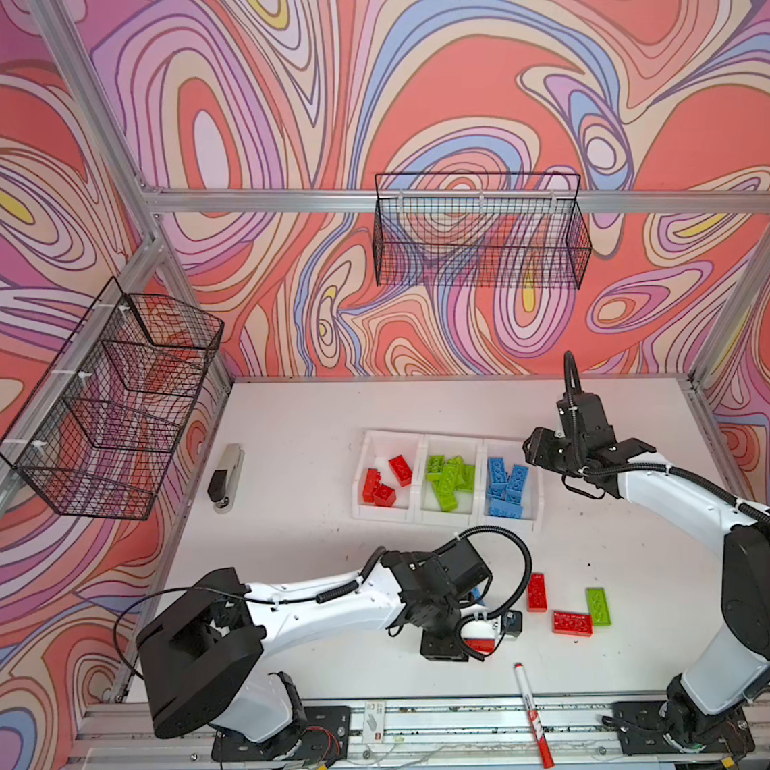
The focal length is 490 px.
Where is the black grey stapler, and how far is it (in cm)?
(222, 487), 99.0 cm
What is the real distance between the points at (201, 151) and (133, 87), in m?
0.120
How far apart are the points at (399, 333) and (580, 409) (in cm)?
58.8
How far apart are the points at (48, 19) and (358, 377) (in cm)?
80.4
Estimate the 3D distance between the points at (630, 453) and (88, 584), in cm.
85.4
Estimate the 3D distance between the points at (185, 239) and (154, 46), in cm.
32.2
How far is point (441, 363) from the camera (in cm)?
126.4
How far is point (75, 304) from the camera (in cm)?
76.3
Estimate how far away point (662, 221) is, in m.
0.995
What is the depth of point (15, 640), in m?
0.649
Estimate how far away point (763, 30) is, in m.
0.761
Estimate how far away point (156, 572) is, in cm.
96.0
